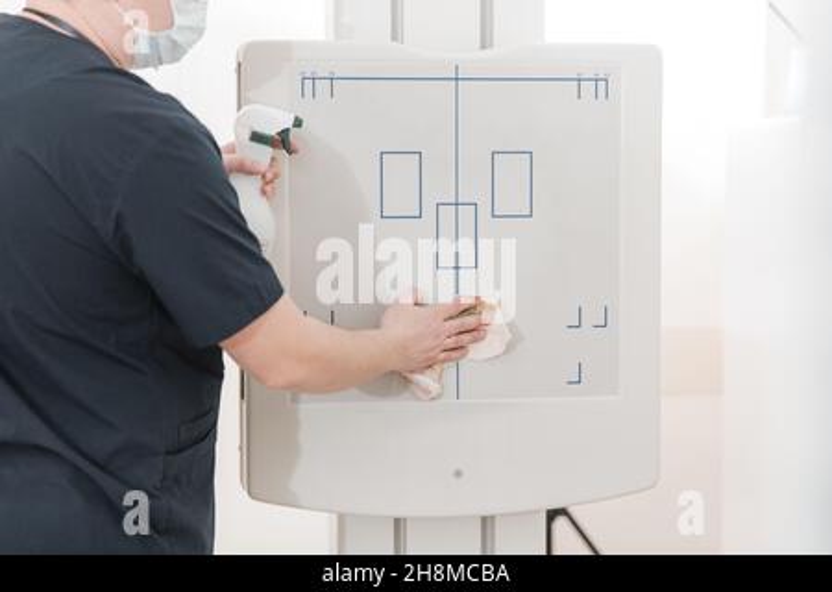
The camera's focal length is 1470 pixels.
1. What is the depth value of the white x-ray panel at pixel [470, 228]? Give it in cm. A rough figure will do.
Somewhere near 207cm.
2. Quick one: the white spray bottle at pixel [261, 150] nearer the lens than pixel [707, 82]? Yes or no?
Yes
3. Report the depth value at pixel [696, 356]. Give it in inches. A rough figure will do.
Close to 105in.
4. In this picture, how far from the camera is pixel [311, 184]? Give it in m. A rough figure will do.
Maybe 2.05m.
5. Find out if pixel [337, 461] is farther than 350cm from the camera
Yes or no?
No
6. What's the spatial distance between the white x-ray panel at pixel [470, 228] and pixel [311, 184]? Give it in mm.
232mm or so.
